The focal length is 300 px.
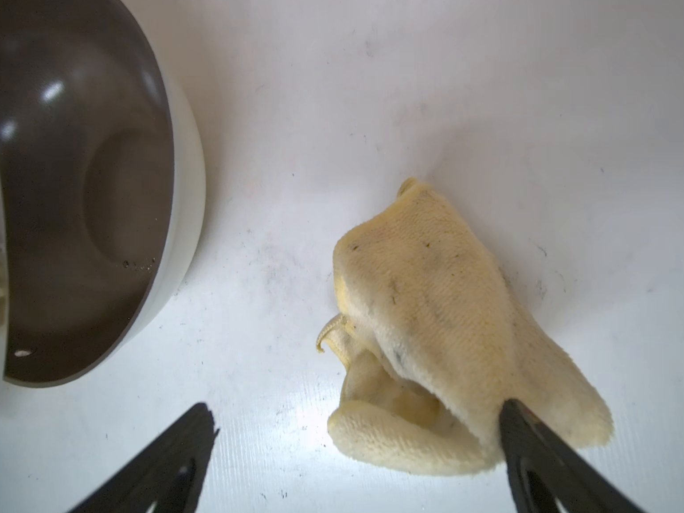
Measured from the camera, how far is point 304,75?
25.9 centimetres

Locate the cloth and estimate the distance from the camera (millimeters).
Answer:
(437, 313), 123 millimeters

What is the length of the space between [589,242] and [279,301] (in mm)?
242

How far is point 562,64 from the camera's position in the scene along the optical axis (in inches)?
8.04

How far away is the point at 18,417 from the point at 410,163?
53.5cm

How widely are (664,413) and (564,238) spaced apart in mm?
123

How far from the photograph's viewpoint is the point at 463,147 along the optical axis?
0.224 metres

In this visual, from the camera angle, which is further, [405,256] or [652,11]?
[652,11]

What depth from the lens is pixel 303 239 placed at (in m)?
0.262

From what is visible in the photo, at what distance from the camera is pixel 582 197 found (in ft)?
0.665

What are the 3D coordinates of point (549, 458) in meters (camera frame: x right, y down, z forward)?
(0.052, 0.047, 0.074)

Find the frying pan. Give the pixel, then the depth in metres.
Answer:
(79, 197), 0.322 metres

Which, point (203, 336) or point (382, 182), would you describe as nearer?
point (382, 182)

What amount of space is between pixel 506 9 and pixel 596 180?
0.437 ft

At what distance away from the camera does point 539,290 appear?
0.692 feet

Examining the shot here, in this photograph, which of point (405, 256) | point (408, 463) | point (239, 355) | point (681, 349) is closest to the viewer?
point (408, 463)

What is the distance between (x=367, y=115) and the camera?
24.4cm

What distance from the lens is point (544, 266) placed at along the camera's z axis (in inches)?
8.27

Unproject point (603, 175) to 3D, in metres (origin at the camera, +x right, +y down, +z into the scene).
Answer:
(0.179, -0.051, 0.199)
